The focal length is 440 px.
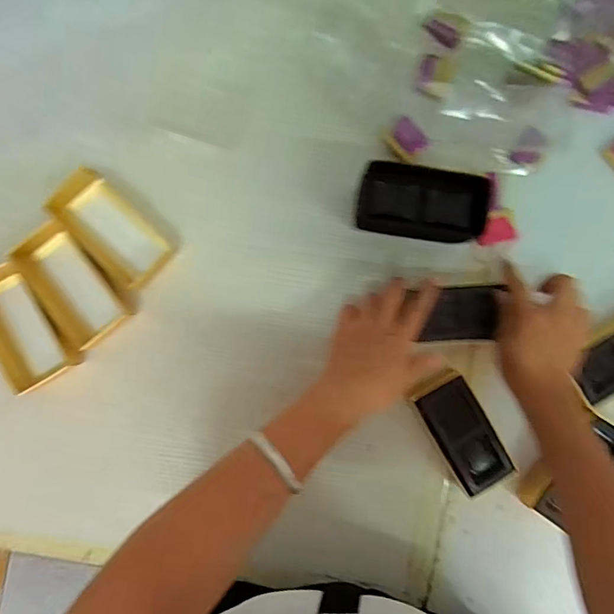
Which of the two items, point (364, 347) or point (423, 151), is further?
point (423, 151)

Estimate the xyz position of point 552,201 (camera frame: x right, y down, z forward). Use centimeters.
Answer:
(25.7, -11.0, 46.4)

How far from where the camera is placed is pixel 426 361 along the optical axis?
1.403 ft

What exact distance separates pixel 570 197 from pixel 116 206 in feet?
1.529

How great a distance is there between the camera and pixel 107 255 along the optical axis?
1.433 feet

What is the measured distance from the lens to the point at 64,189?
433 millimetres

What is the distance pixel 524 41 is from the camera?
451mm

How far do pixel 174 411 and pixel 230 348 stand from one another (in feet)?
0.287

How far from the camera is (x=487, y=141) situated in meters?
0.461

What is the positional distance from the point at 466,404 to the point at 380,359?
0.356 feet

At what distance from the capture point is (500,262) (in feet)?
1.437

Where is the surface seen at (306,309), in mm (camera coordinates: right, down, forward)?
(-1, 2, 456)

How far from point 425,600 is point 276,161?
47.5cm

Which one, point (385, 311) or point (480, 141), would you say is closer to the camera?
point (385, 311)

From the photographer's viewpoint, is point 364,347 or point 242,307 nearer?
point 364,347

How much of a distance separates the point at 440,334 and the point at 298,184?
0.680 feet

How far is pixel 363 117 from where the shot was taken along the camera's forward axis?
45.4 cm

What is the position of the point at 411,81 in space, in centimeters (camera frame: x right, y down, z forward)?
(10.8, -23.2, 45.7)

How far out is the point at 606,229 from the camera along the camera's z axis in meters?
0.465

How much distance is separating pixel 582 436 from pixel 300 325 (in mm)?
264

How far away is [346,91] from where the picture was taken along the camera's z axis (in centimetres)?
45.2
